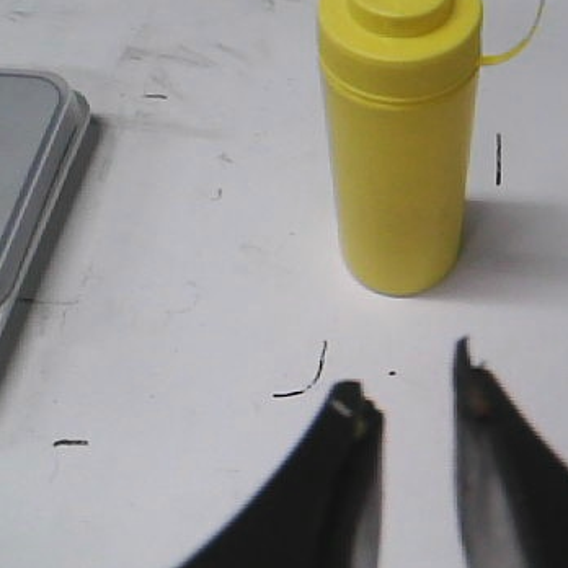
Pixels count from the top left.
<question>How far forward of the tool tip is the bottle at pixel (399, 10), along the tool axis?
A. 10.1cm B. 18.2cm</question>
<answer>B.</answer>
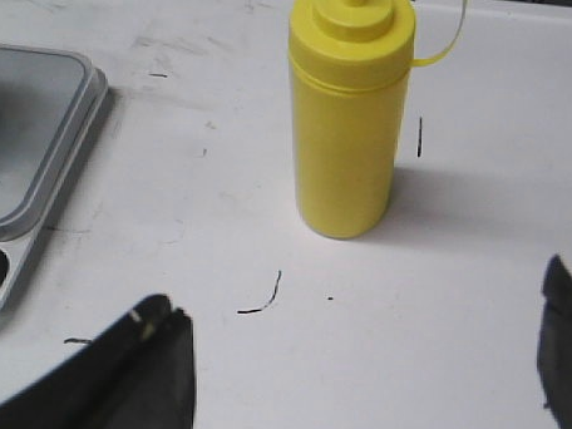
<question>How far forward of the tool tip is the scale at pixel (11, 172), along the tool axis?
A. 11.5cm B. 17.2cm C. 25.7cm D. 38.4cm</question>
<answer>C.</answer>
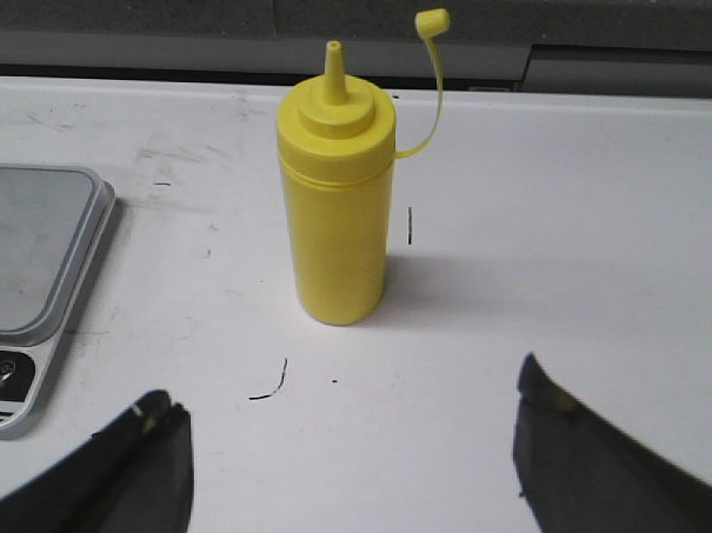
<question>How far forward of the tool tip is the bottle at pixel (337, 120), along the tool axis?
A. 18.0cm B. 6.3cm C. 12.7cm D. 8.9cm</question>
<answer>A.</answer>
